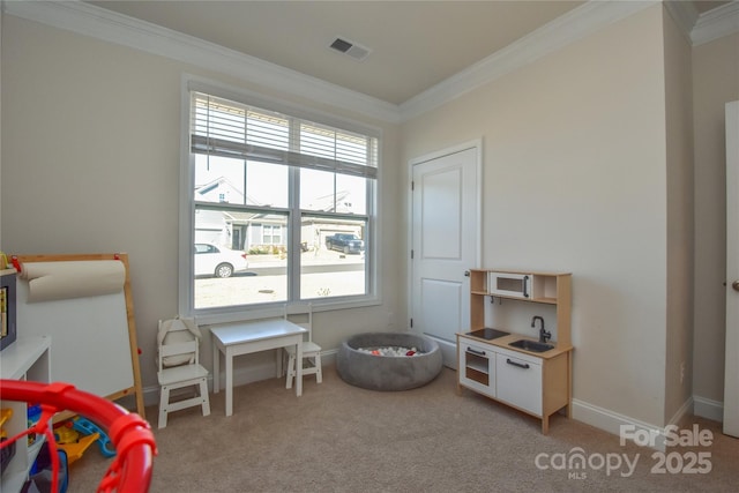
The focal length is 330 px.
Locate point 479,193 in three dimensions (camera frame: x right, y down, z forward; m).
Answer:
(1.00, -0.48, 3.04)

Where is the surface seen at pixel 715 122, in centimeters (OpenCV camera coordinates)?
(240, -86, 232)

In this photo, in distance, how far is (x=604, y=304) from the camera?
7.39 ft

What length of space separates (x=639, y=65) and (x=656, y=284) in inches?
54.5

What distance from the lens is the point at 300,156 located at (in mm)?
3295

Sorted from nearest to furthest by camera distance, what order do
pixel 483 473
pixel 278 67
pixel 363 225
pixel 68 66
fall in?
pixel 483 473 < pixel 68 66 < pixel 278 67 < pixel 363 225

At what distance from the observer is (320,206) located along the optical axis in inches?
138

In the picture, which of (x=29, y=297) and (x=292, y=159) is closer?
(x=29, y=297)

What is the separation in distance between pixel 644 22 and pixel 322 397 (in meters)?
3.42

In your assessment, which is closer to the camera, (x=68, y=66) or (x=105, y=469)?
(x=105, y=469)

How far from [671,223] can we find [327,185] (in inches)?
110

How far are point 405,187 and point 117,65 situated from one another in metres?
2.77

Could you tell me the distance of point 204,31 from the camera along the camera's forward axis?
2.57m

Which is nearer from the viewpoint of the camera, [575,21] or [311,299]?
[575,21]

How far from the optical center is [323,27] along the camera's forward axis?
251cm

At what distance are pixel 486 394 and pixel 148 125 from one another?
3285mm

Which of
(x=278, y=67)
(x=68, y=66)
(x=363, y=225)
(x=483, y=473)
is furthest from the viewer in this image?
(x=363, y=225)

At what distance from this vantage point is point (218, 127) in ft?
9.37

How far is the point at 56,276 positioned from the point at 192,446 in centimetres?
130

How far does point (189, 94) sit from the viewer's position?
2.72 metres

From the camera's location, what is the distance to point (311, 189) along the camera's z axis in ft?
11.3

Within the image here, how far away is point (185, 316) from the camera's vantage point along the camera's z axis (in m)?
2.69

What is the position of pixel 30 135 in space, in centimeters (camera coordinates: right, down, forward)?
(-223, -73, 220)
